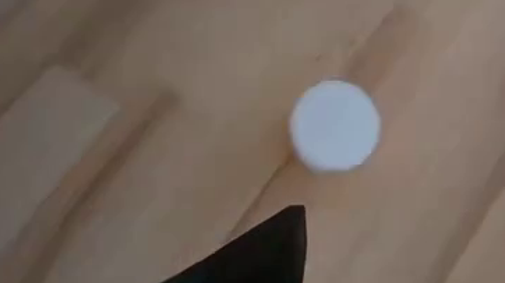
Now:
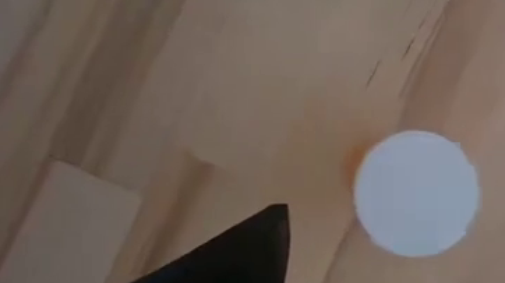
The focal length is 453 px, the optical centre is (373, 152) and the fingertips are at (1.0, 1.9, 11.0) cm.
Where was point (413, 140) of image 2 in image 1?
[342, 87]
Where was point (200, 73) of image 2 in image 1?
[188, 23]
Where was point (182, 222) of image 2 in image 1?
[147, 135]
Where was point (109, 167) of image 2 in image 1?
[98, 77]
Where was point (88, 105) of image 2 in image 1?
[94, 27]
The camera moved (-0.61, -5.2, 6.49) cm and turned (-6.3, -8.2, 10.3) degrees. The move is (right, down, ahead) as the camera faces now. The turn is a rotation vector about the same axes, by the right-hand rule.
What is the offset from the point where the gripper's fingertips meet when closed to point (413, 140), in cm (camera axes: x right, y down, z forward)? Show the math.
In image 1: (342, 87)
Lens distortion: small
Without the rotation = (342, 87) rotated by (6.3, 8.2, -10.3) degrees = (391, 36)
Shift in y = 36 - 140 = -104 px
Pixels from centre = 36 - 152 = -116 px
Depth = (focal length × move down - pixels from centre × move ahead) / shift = (453 × (-5.2) - (-116) × 6.49) / (-104) = (-2355.6 - (-752.84)) / (-104) = -1602.76 / (-104) = 15.4 cm
Right of the camera = (x - centre x) × depth / focal length = (413 - 373) × 15.4 / 453 = 1.4 cm
Down from the camera = (y - centre y) × depth / focal length = (140 - 152) × 15.4 / 453 = -0.4 cm
From the fingertips = (right, down, depth) - fingertips = (1.4, -0.4, 15.4) - (1.0, 1.9, 11.0) = (0.4, -2.3, 4.4) cm
Between the fingers? no
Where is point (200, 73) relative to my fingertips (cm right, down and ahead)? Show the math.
In image 1: (188, 23)
Lens distortion: small
Without the rotation = (188, 23) rotated by (6.3, 8.2, -10.3) degrees = (231, 5)
Shift in y = 5 - 73 = -68 px
Pixels from centre = 5 - 152 = -147 px
Depth = (focal length × move down - pixels from centre × move ahead) / shift = (453 × (-5.2) - (-147) × 6.49) / (-68) = (-2355.6 - (-954.03)) / (-68) = -1401.57 / (-68) = 20.6 cm
Right of the camera = (x - centre x) × depth / focal length = (200 - 373) × 20.6 / 453 = -7.9 cm
Down from the camera = (y - centre y) × depth / focal length = (73 - 152) × 20.6 / 453 = -3.6 cm
From the fingertips = (right, down, depth) - fingertips = (-7.9, -3.6, 20.6) - (1.0, 1.9, 11.0) = (-8.9, -5.5, 9.6) cm
Between the fingers? no
